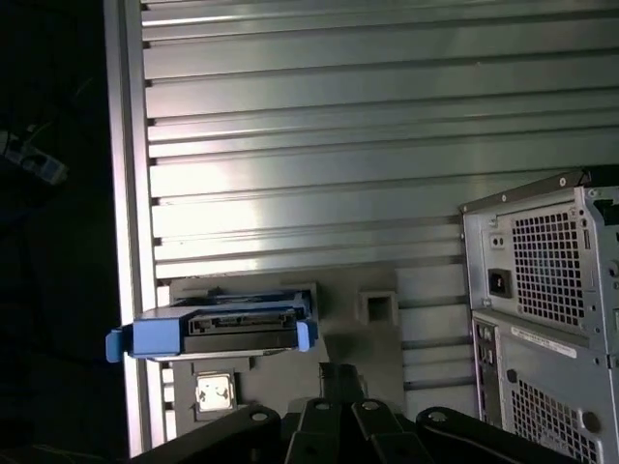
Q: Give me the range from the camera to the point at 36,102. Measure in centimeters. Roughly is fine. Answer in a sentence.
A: In this image, the depth of the point at 36,102 is roughly 120 cm.
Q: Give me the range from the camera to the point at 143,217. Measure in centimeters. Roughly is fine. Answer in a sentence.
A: In this image, the depth of the point at 143,217 is roughly 37 cm.
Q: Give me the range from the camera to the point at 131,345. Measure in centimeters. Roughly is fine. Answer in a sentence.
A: In this image, the depth of the point at 131,345 is roughly 22 cm.
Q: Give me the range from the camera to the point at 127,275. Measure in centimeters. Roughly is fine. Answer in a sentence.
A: In this image, the depth of the point at 127,275 is roughly 37 cm.
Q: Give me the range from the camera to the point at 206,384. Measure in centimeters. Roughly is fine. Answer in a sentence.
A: In this image, the depth of the point at 206,384 is roughly 35 cm.
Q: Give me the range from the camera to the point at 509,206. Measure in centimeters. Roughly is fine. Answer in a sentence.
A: In this image, the depth of the point at 509,206 is roughly 30 cm.
